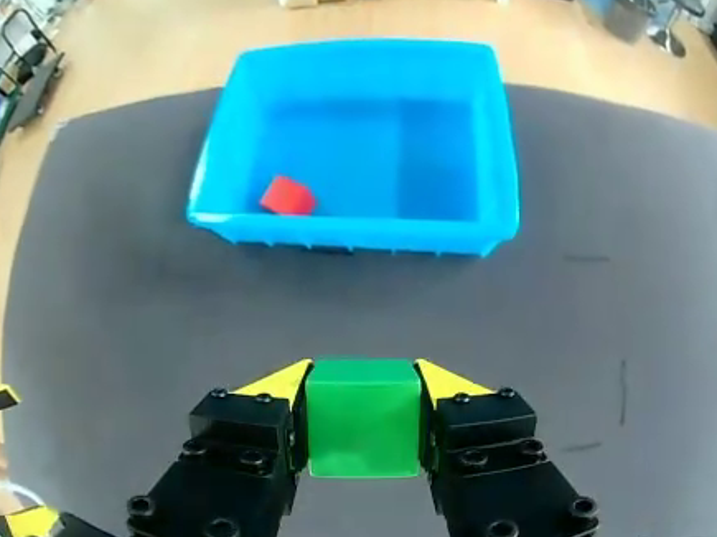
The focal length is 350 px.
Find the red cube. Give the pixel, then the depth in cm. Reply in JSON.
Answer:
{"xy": [287, 198], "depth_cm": 26.6}

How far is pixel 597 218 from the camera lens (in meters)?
0.256

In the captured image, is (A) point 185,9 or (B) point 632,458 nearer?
(B) point 632,458

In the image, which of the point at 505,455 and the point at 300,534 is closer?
the point at 505,455

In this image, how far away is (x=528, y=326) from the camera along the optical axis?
247 millimetres

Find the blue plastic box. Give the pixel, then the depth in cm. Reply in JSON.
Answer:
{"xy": [353, 224], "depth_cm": 21.3}

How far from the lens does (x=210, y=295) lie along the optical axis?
0.952 ft

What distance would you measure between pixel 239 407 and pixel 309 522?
234 mm

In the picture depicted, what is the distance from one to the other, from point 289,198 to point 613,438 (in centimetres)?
34.1

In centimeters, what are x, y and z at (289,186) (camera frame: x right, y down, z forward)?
(-5.5, -6.3, 26.6)

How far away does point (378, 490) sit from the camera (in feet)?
0.769

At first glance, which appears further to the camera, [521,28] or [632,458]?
[521,28]

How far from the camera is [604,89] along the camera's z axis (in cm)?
104.7

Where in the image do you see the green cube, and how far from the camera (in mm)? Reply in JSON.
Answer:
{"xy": [363, 425], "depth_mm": 95}

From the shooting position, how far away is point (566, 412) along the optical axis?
0.226 meters

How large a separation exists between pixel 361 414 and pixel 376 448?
0.012 meters

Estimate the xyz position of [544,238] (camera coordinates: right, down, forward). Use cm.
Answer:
(15.4, -2.3, 26.0)

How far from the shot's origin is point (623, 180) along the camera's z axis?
0.847 feet

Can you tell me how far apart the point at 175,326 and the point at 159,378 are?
0.054 meters

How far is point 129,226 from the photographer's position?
32.1cm
